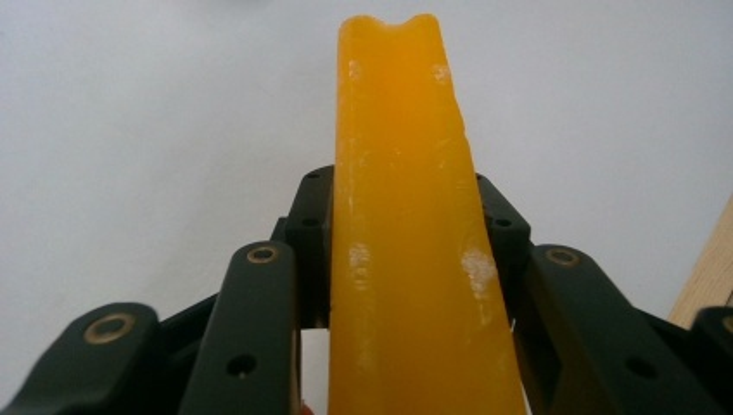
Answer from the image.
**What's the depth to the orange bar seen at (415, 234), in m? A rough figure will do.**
~0.08m.

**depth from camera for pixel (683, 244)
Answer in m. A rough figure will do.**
~0.18m.

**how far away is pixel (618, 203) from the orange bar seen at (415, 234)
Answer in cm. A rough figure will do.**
~15cm.

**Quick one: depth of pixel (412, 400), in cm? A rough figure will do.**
~6cm.

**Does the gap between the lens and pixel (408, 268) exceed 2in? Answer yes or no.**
Yes.

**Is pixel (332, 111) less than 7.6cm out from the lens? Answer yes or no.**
No.

